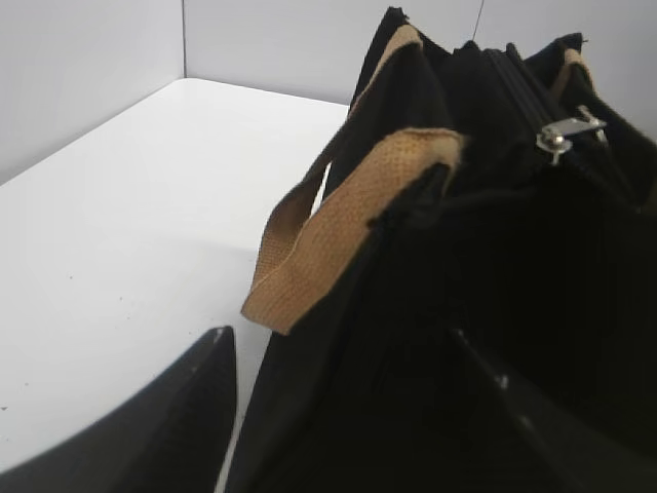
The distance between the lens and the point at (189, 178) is forty-six centimetres.
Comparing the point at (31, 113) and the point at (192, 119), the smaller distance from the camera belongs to the point at (31, 113).
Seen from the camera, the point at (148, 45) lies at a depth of fifty-eight centimetres.
